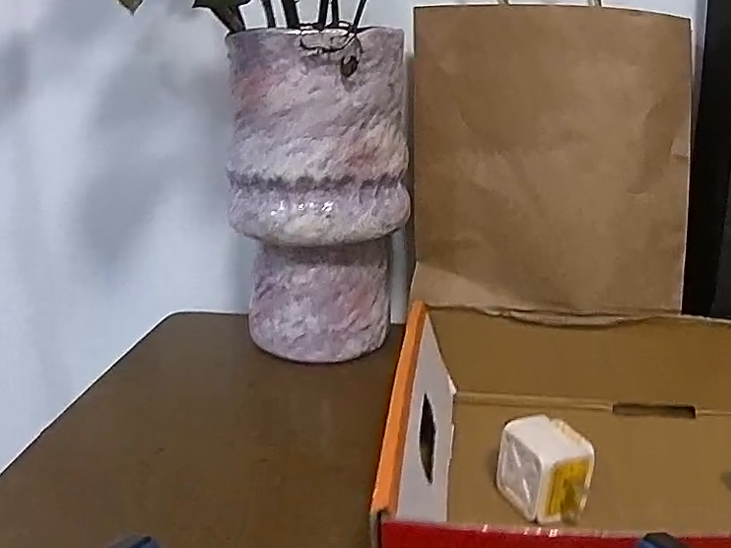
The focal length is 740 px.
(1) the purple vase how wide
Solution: approximately 12.4 centimetres
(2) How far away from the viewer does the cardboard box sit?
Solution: approximately 47.4 centimetres
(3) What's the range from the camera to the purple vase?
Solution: approximately 46.5 centimetres
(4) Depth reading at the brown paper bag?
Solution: approximately 49.6 centimetres
